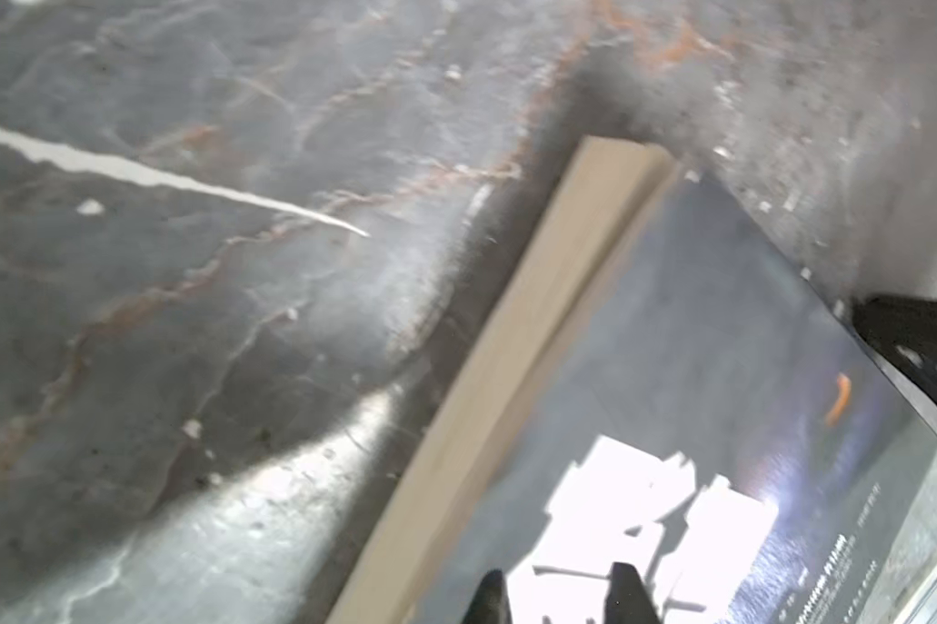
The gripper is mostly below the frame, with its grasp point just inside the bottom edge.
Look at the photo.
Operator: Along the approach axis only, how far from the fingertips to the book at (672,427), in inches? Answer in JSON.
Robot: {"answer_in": 2.4}
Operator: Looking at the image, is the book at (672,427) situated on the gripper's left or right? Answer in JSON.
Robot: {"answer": "right"}
